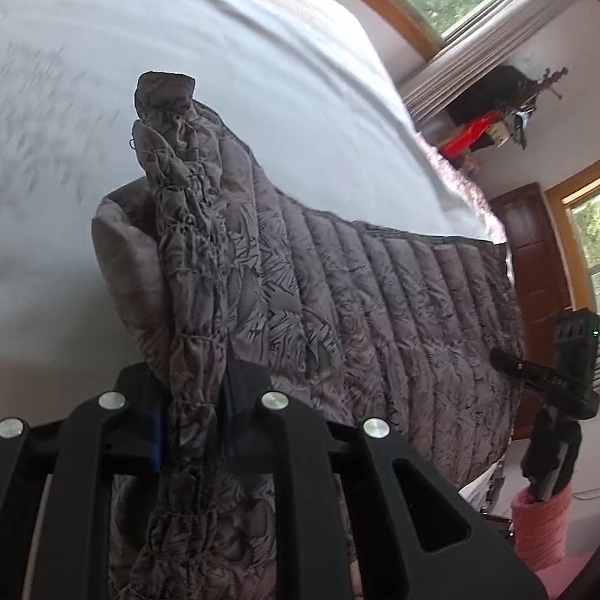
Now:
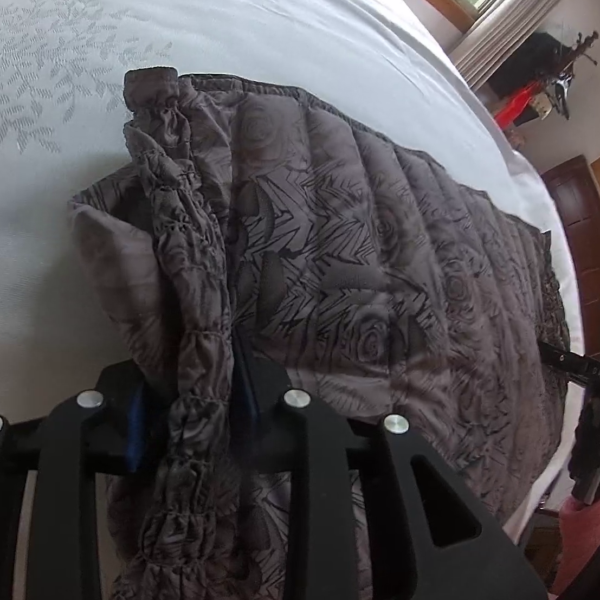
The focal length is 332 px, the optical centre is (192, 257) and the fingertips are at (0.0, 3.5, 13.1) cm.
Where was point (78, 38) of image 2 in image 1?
[42, 106]
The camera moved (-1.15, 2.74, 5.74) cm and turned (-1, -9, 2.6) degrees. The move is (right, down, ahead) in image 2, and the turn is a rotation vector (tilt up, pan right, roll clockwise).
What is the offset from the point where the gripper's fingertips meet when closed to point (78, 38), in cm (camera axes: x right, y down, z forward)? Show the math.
Match in image 1: (42, 106)
Lens distortion: too large to triangulate
Estimated depth ≈ 17.0 cm
Right of the camera ≈ -7.3 cm
Down from the camera ≈ -14.1 cm
From the fingertips = (right, down, depth) - fingertips = (-7.3, -14.1, 17.0) - (0.0, 3.5, 13.1) = (-7.3, -17.6, 3.9) cm
Between the fingers? no
